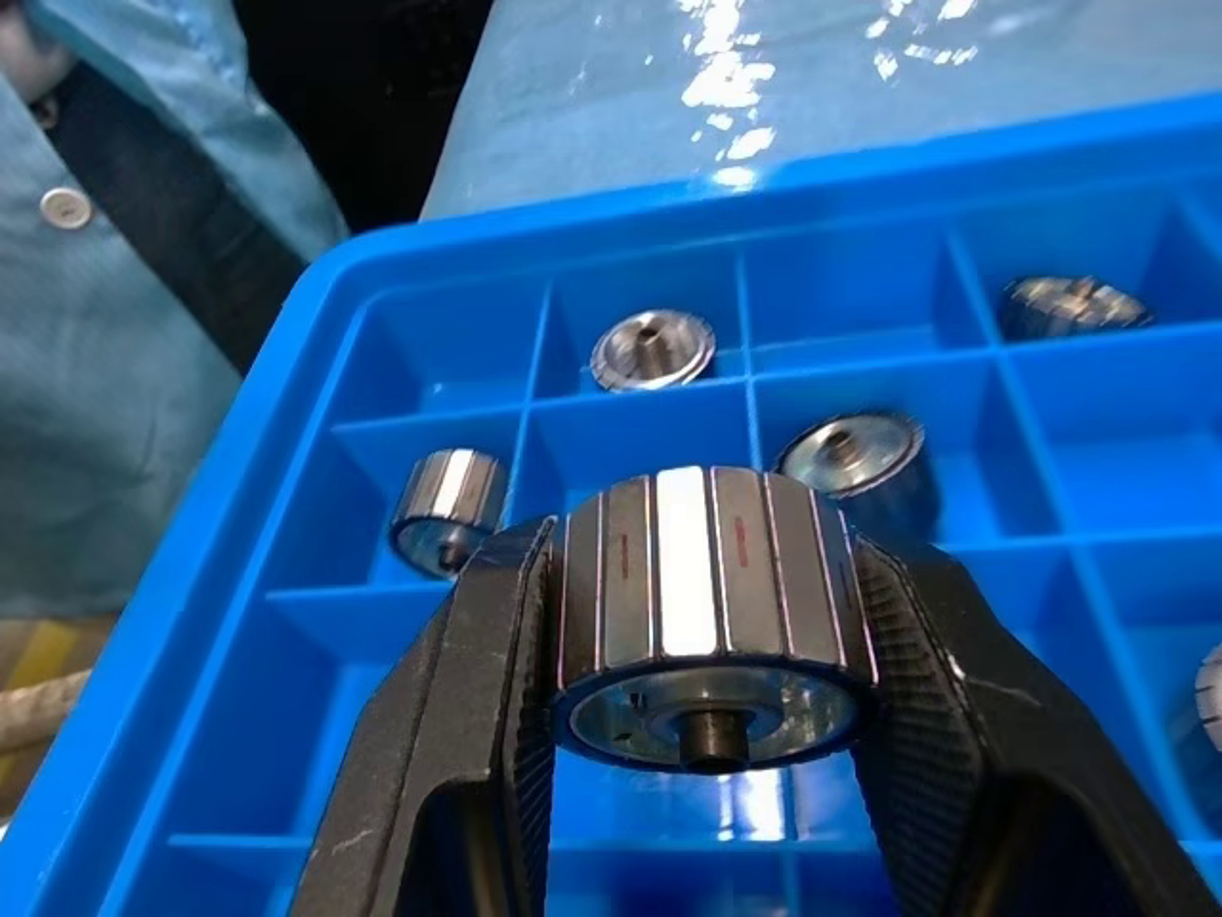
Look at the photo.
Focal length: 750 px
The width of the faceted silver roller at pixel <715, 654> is three centimetres.
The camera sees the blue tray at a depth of eighteen centimetres.
